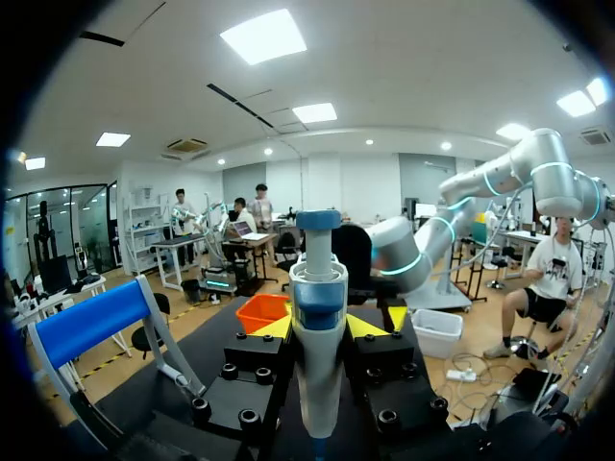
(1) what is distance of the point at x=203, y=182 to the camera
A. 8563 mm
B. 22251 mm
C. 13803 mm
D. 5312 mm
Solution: D. 5312 mm
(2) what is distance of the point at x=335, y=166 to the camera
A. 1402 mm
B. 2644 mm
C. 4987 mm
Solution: C. 4987 mm
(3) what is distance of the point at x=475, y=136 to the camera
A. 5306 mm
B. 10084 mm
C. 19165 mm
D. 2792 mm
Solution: D. 2792 mm
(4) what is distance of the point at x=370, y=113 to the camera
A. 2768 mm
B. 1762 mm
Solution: A. 2768 mm
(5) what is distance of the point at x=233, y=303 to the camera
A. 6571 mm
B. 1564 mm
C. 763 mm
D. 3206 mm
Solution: C. 763 mm
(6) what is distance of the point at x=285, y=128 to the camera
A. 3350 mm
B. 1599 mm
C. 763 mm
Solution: A. 3350 mm
